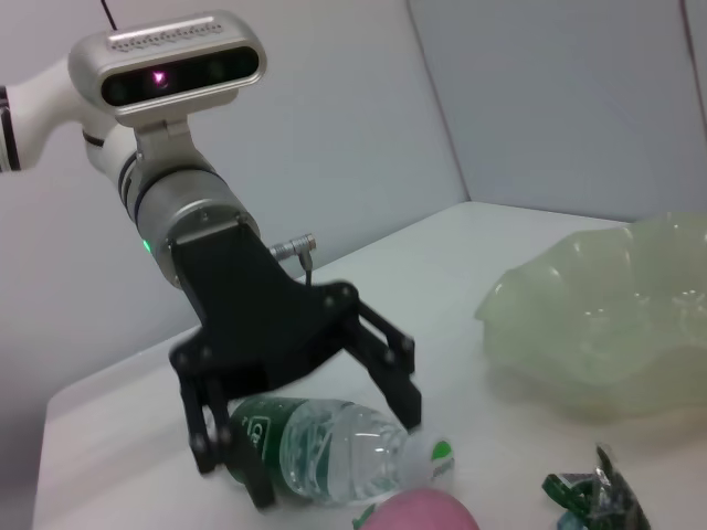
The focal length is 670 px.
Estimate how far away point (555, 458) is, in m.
0.385
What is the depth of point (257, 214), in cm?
86.6
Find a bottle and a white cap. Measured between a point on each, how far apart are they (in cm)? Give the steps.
Bottle: at (333, 452), depth ≈ 39.0 cm
White cap: at (428, 455), depth ≈ 36.1 cm
Gap across the image ≈ 5.3 cm
Depth gap = 39.0 - 36.1 = 2.9 cm
Total distance = √(gap across the image² + depth gap²) = √(5.3² + 2.9²) = 6.0 cm
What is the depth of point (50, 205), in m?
0.768
